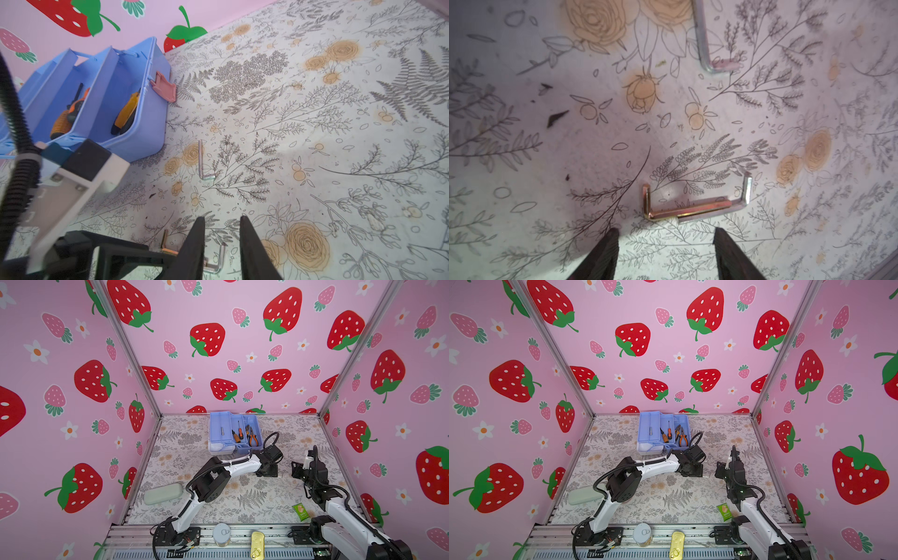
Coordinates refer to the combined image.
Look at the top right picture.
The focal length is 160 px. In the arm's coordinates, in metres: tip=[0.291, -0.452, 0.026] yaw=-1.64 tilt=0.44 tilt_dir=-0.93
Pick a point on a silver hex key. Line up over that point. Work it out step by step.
Silver hex key: at (739, 204)
Going straight down, the gripper lands at: (658, 222)
Offset right in the image ≈ 0.067 m
Offset up in the image ≈ 0.000 m
Image right, in the arm's axes = (cos(yaw), sin(yaw)) = (cos(-1.64), sin(-1.64)) = (-0.069, -0.998)
Image up, in the arm's axes = (-sin(yaw), cos(yaw)) = (0.998, -0.069)
Move = offset right × image right + offset up × image up = 0.067 × (-0.069, -0.998) + 0.000 × (0.998, -0.069) = (-0.005, -0.067) m
Goal = tip + move = (0.291, -0.452) + (-0.005, -0.067) = (0.286, -0.519) m
Distance to move = √((-0.005)² + (-0.067)²) = 0.067 m
Lined up before the move (within 0.02 m)? 0.067 ≥ 0.02, so no
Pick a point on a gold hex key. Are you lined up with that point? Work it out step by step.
Gold hex key: at (682, 212)
Going straight down, the gripper lands at: (658, 222)
Offset right in the image ≈ 0.016 m
Offset up in the image ≈ 0.005 m
Image right, in the arm's axes = (cos(yaw), sin(yaw)) = (cos(-1.64), sin(-1.64)) = (-0.069, -0.998)
Image up, in the arm's axes = (-sin(yaw), cos(yaw)) = (0.998, -0.069)
Move = offset right × image right + offset up × image up = 0.016 × (-0.069, -0.998) + 0.005 × (0.998, -0.069) = (0.004, -0.016) m
Goal = tip + move = (0.291, -0.452) + (0.004, -0.016) = (0.295, -0.468) m
Distance to move = √(0.004² + (-0.016)²) = 0.016 m
Lined up (within 0.02 m)? 0.016 < 0.02, so yes
